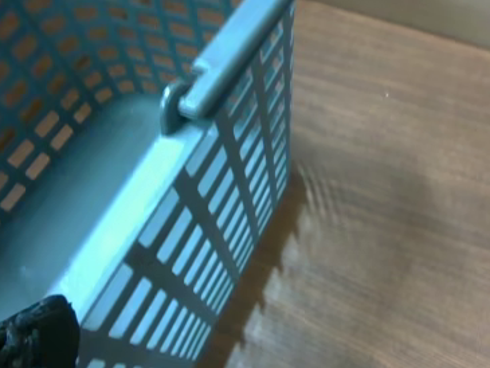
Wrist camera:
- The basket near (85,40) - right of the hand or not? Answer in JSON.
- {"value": false}
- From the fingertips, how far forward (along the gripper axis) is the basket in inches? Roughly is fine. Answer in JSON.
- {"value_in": 14}
